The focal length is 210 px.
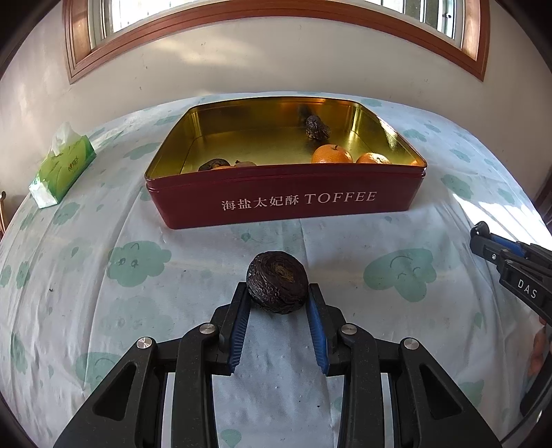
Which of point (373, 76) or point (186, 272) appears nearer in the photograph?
point (186, 272)

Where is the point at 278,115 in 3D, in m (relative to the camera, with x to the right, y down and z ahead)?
(0.003, -0.164, 0.266)

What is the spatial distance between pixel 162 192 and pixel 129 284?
7.5cm

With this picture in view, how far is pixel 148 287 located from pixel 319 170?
0.483 ft

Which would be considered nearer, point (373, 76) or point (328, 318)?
point (328, 318)

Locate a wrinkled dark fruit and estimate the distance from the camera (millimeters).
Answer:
(277, 287), 105 millimeters

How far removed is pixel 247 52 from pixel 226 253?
585mm

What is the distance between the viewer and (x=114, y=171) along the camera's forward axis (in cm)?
23.6

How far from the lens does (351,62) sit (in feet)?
1.442

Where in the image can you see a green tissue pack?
(62,167)

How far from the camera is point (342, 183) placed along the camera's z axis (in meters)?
0.147

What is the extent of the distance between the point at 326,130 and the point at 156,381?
0.934ft

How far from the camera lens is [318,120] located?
0.238 meters

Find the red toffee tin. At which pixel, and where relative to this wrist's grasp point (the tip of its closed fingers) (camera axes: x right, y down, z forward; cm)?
(286, 202), offset (0.7, -5.8, 2.5)

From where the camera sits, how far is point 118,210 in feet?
0.597

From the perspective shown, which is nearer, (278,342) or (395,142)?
(278,342)

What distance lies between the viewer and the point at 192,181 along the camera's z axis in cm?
13.3

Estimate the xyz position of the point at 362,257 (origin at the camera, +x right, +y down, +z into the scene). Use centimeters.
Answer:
(6.3, 1.8, 14.7)

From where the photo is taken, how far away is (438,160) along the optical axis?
0.249 m

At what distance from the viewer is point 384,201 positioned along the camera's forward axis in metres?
0.166
